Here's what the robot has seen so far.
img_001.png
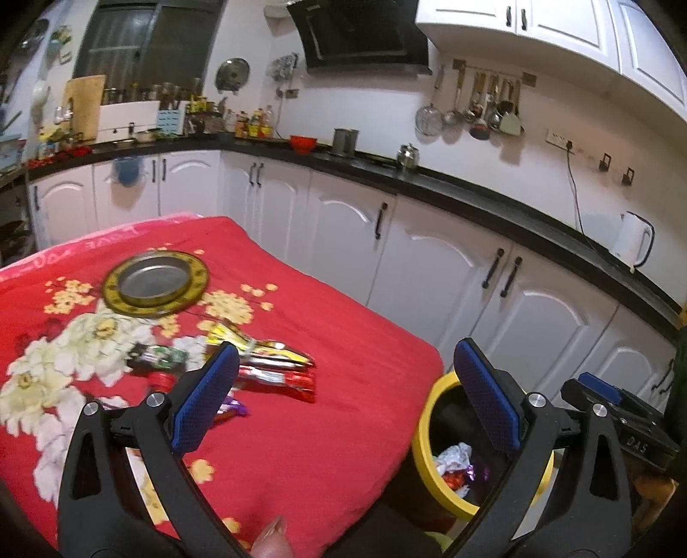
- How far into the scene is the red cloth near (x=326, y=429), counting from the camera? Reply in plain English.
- Its depth is about 23.3 centimetres.
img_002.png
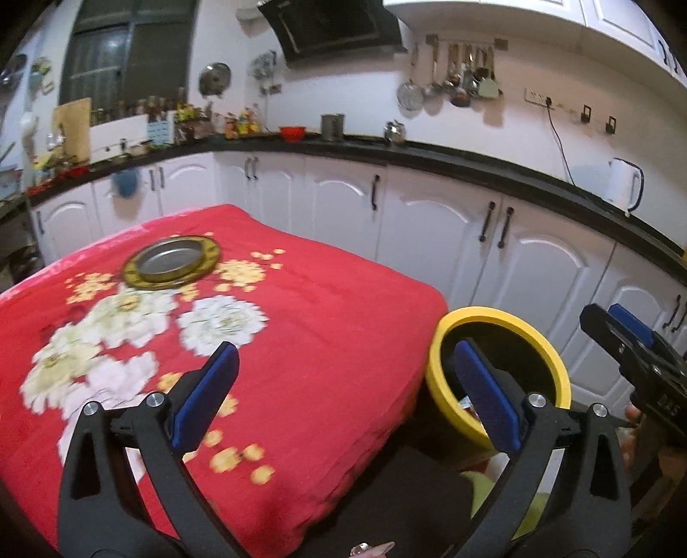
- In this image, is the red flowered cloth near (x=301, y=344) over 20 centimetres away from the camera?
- yep
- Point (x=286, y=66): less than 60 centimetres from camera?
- nope
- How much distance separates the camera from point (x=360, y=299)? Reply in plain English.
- Looks like 37.0 centimetres.
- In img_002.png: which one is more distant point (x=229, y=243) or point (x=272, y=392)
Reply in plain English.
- Point (x=229, y=243) is deeper.
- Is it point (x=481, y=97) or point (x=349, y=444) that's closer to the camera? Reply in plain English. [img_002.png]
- Point (x=349, y=444).
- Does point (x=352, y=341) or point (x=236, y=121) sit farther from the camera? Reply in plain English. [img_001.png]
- Point (x=236, y=121) lies farther out.
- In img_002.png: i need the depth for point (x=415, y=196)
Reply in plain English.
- Approximately 81.1 centimetres.
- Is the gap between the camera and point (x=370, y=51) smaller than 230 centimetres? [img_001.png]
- yep
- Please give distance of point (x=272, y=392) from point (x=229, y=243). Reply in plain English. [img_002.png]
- ~33.9 centimetres
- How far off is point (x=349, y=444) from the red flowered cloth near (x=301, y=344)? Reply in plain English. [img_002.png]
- roughly 12.7 centimetres
